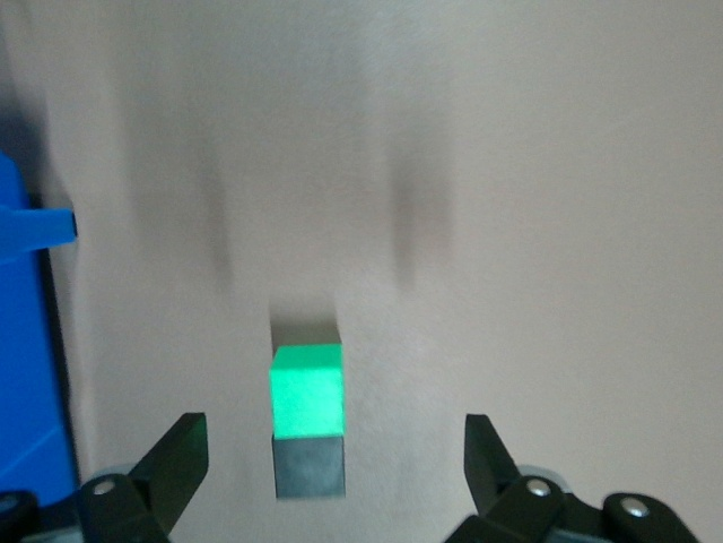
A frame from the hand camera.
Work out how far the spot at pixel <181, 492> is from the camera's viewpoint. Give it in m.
roughly 0.129 m
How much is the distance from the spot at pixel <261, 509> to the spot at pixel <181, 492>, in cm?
roughly 14.3 cm
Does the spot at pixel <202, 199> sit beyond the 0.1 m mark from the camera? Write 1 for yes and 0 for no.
1
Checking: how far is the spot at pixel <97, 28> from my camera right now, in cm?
roughly 20.4 cm
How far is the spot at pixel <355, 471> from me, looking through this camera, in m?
roughly 0.249 m
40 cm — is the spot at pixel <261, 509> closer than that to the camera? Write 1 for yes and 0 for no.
1
